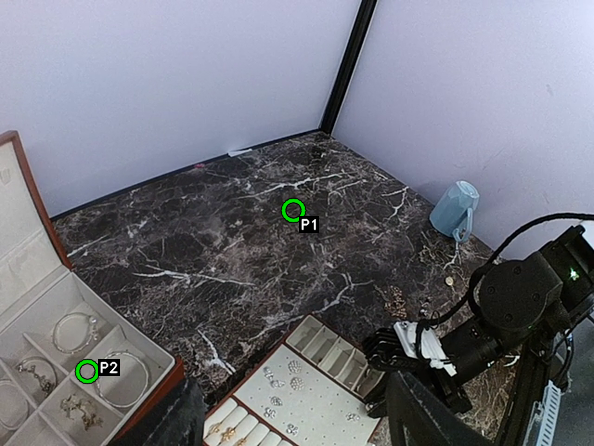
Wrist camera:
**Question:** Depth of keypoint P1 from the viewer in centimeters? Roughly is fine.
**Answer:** 58 centimeters

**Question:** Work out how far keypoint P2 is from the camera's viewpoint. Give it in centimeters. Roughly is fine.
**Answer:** 27 centimeters

